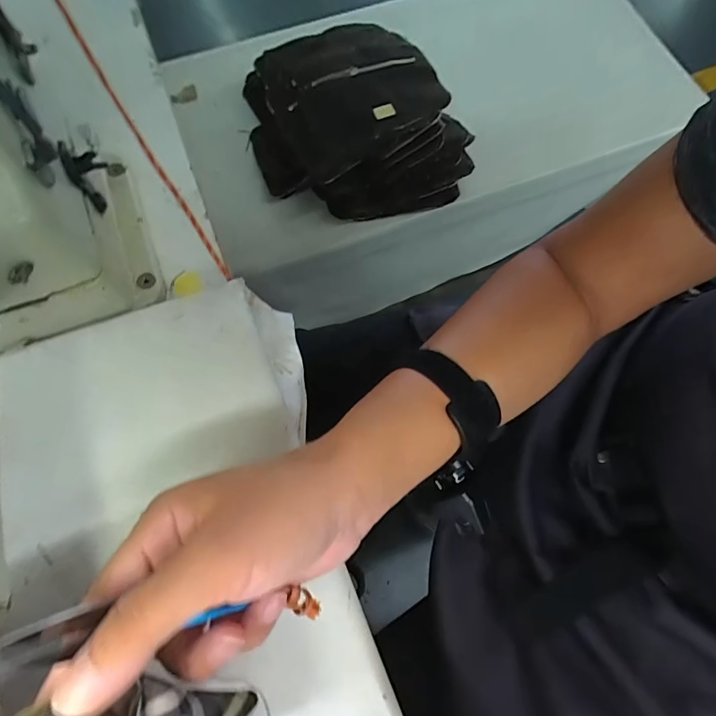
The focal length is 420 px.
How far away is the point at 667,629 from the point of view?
328 mm

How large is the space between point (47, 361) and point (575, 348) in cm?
37.8

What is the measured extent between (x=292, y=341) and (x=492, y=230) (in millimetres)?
517

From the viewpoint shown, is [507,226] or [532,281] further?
[507,226]

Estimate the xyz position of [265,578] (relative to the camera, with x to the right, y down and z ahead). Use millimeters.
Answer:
(-35, 83, 160)

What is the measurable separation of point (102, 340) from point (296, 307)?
40.5 cm

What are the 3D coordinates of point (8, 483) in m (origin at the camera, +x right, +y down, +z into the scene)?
(-0.235, 0.085, 0.284)

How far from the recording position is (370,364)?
443mm

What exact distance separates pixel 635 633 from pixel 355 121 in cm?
60.7

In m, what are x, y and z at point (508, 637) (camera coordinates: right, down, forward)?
(0.129, 0.241, 0.364)

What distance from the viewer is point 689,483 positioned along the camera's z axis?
310 millimetres

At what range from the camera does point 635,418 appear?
1.161ft

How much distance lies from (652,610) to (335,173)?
574mm

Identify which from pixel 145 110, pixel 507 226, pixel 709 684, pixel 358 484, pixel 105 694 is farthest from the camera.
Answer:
pixel 507 226

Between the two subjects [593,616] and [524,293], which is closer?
[524,293]

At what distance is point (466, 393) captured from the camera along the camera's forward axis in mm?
245

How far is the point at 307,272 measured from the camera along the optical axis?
0.638 m

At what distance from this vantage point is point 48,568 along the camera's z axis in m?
0.269

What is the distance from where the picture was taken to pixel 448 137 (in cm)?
58.0

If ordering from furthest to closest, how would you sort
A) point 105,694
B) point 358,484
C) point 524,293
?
point 524,293 → point 358,484 → point 105,694

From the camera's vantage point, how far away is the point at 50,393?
0.301 meters

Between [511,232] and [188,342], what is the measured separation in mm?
662

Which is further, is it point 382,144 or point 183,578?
point 382,144
